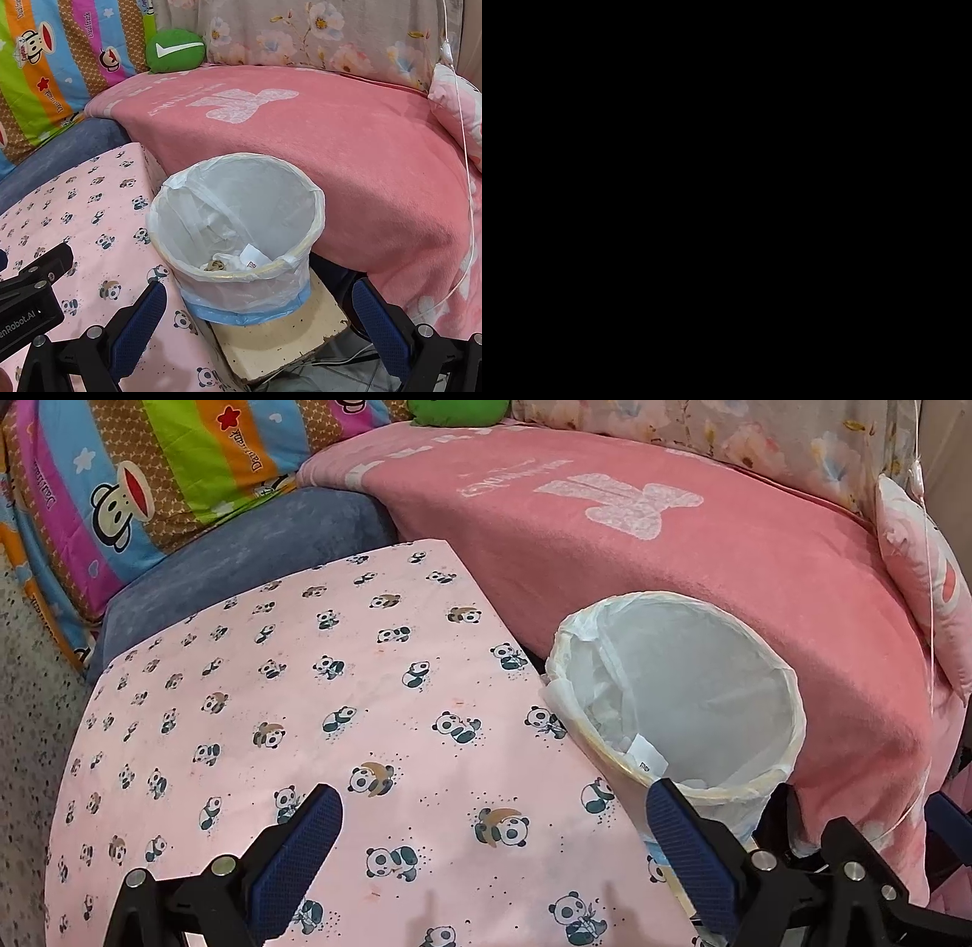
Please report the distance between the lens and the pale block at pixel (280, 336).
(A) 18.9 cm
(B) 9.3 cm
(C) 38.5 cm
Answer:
(C)
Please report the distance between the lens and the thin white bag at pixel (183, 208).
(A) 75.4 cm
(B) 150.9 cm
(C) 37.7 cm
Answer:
(C)
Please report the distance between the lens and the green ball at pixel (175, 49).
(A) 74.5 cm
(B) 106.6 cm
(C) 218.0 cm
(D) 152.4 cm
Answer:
(B)
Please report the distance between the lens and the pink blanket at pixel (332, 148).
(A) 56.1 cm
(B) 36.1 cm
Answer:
(B)
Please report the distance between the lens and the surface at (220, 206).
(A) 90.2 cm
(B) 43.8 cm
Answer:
(B)
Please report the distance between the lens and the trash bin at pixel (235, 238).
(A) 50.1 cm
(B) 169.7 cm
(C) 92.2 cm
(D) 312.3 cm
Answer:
(A)
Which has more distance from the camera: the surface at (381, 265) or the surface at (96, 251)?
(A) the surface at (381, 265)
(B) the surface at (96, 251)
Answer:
(A)
